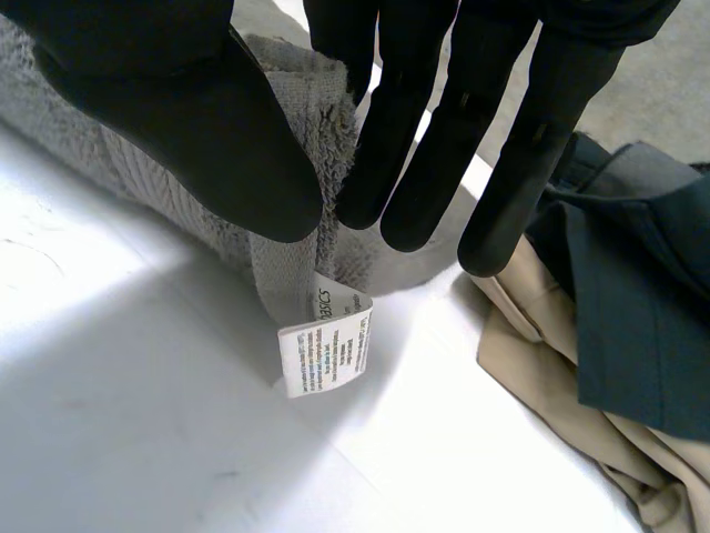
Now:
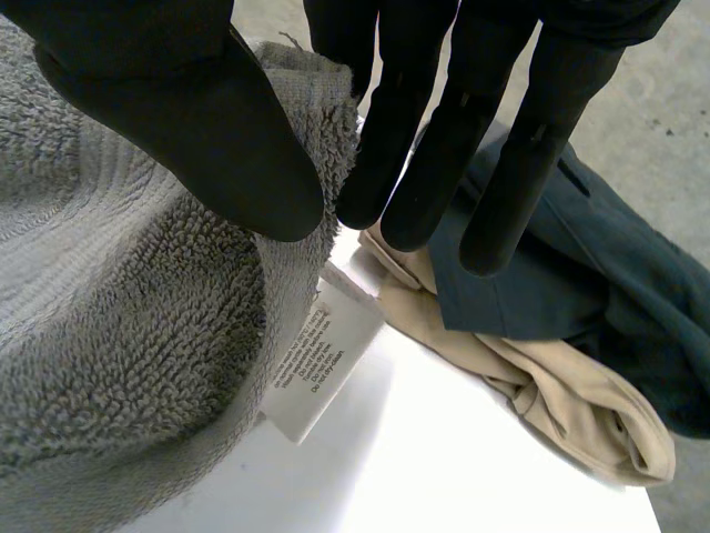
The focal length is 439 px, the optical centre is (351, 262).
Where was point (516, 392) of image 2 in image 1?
[643, 494]
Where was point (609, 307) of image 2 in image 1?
out of view
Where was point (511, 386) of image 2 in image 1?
[636, 484]
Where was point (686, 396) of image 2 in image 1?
out of view
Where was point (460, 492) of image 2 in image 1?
out of view
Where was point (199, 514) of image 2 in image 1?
out of view
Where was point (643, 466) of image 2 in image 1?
out of view
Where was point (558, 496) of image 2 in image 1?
out of view
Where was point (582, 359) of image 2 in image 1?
out of view
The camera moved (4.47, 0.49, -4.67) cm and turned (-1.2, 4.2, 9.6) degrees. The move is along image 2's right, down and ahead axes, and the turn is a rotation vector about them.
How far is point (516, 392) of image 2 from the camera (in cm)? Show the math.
Same point in image 1: (643, 494)
Lens distortion: small
With the camera's turn undone = (643, 494) rotated by (1.2, -4.2, -9.6) degrees = (628, 426)
Parallax in x = 628 − 516 = 112 px
Pixels from centre = 628 − 351 = 277 px
Depth = (focal length × move right − pixels from centre × move ahead) / parallax = (439 × 4.47 − 277 × (-4.67)) / 112 = (1962.33 − (-1293.59)) / 112 = 3255.92 / 112 = 29.1 cm
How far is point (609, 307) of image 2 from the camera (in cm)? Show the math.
Same point in image 1: out of view, so can't triangulate
Depth ≈ 23.6 cm
